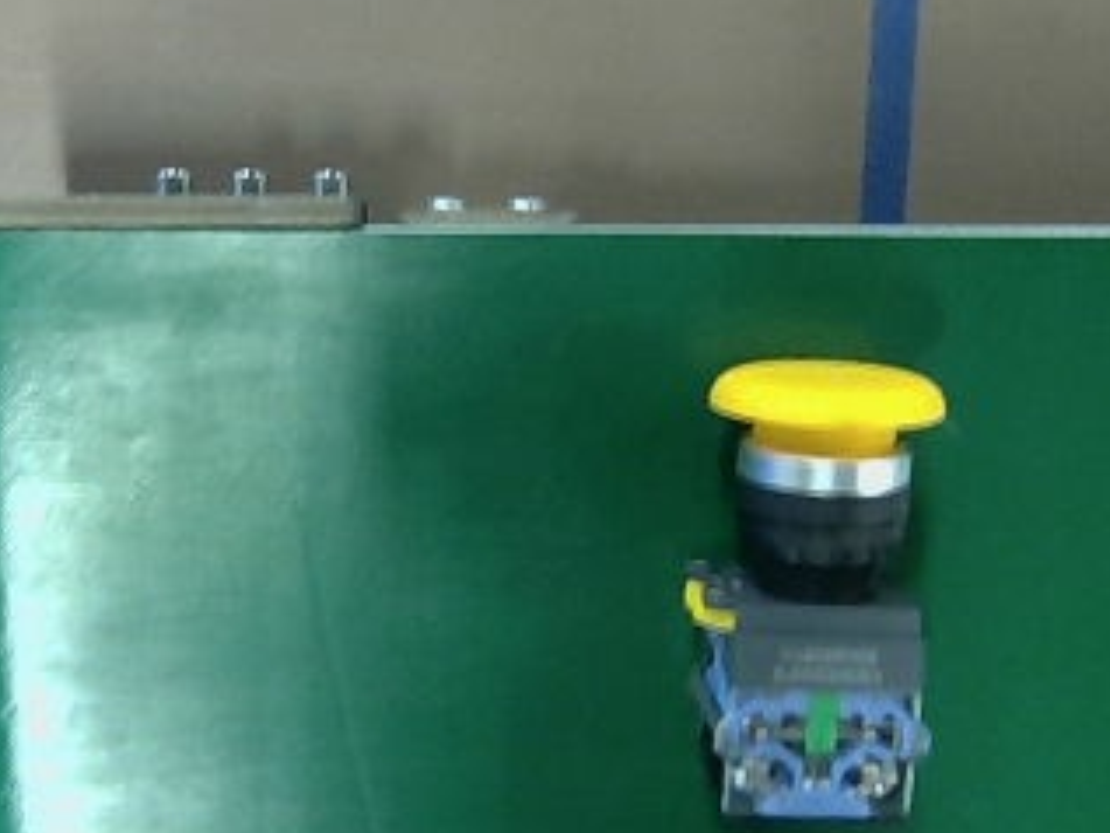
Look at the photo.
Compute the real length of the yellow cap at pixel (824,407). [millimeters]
My estimate is 43 mm.

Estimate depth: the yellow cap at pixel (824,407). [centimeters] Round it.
30 cm.

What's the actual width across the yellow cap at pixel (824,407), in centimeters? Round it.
It measures about 2 cm.

